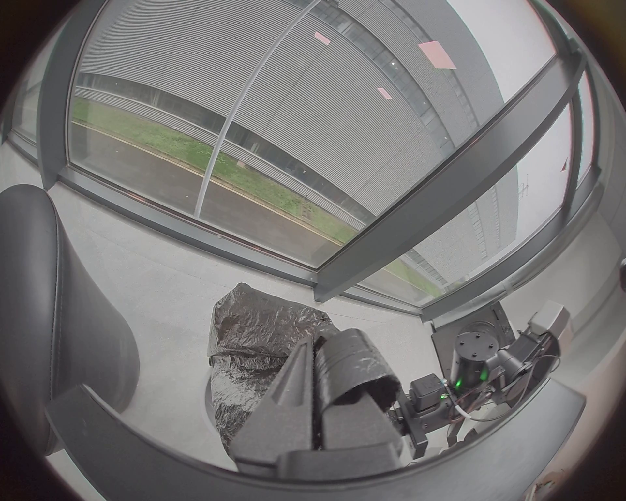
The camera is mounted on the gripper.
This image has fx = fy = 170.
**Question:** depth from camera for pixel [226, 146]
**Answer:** about 41 centimetres

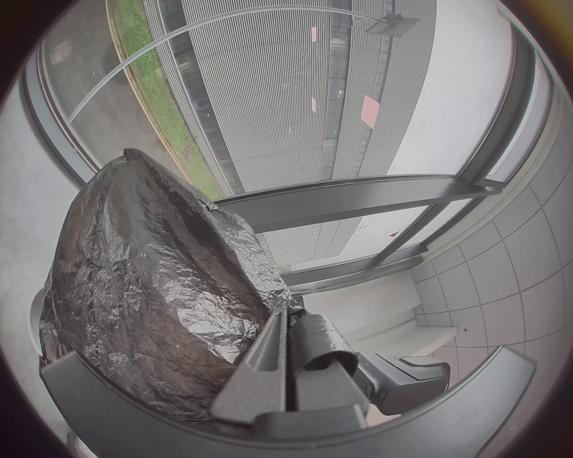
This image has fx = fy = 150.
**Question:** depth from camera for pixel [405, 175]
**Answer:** about 64 centimetres

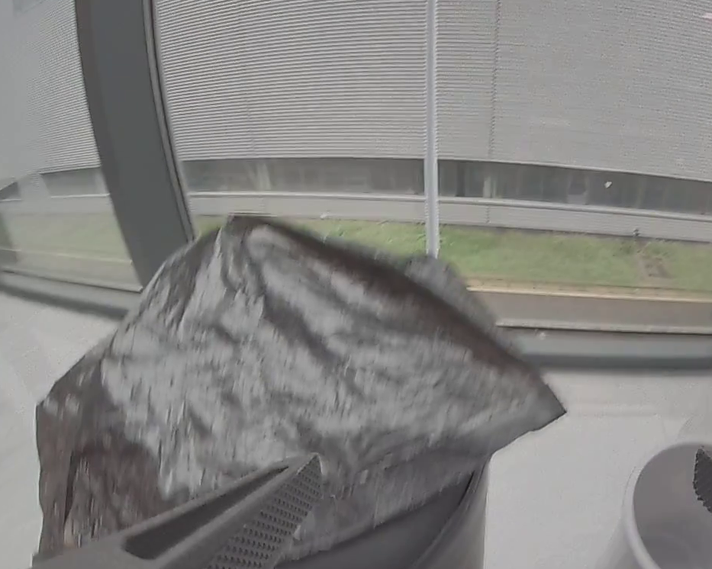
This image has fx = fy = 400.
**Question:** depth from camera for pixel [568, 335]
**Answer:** about 81 centimetres

